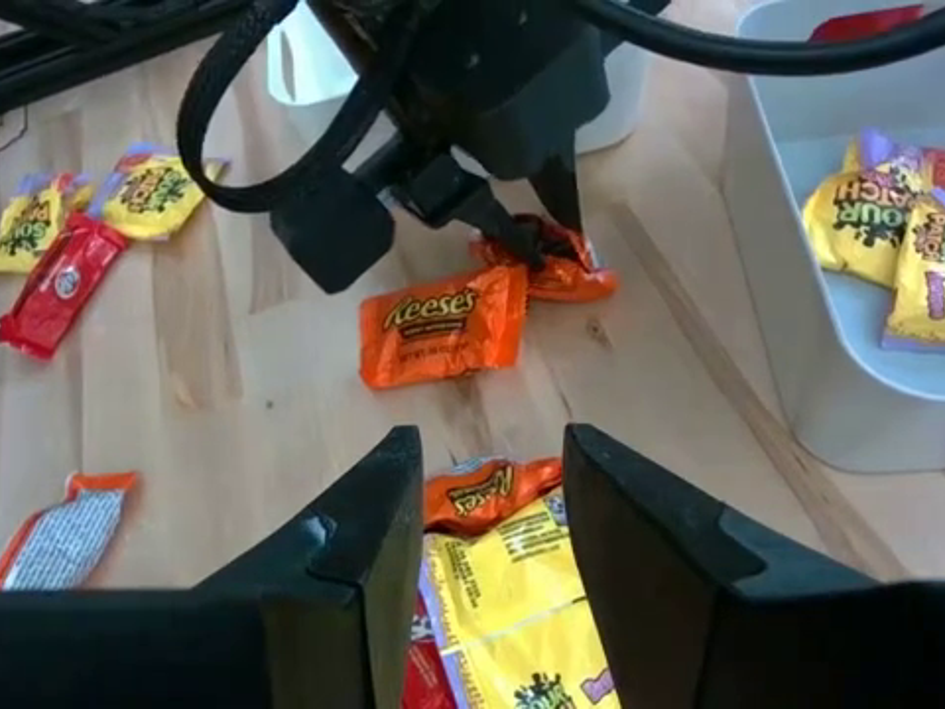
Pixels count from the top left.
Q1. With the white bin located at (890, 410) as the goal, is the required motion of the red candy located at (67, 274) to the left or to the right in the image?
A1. right

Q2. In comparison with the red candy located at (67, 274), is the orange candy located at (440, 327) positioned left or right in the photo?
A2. right

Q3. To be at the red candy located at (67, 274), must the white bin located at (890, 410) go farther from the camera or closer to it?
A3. farther

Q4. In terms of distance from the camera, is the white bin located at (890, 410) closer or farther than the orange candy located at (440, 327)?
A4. closer

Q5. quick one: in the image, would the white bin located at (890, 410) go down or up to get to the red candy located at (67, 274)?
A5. up

